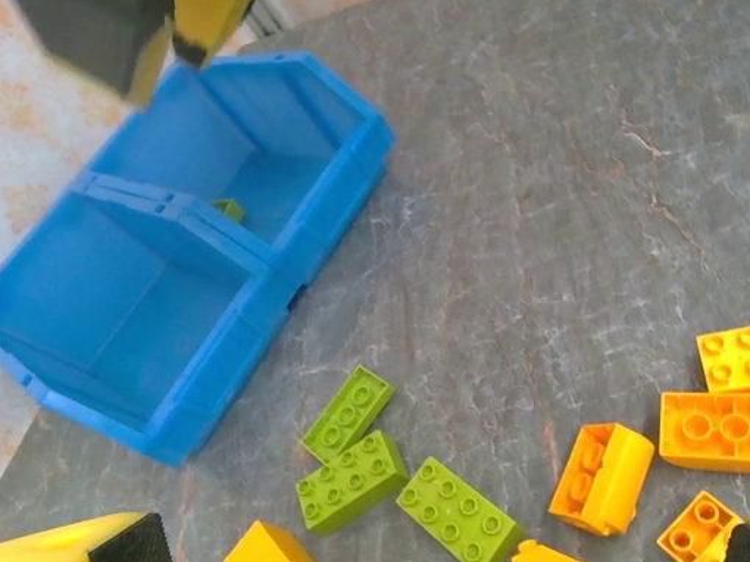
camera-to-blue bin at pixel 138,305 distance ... 0.56 meters
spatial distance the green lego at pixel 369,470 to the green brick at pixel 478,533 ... 0.08 meters
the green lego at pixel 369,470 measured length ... 0.07 meters
